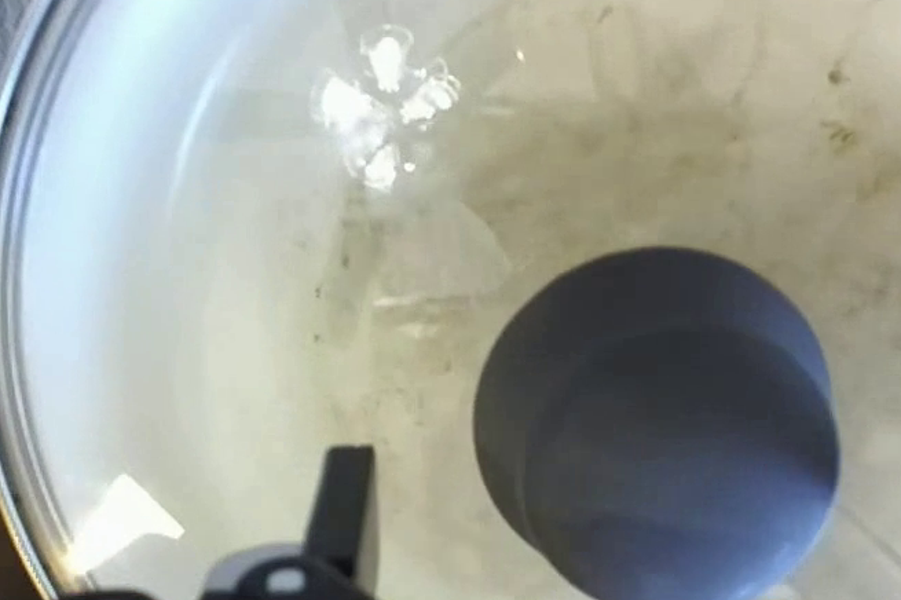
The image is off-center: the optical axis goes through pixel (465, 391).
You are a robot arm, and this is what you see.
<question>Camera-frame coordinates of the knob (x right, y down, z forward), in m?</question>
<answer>(0.032, 0.008, 0.162)</answer>
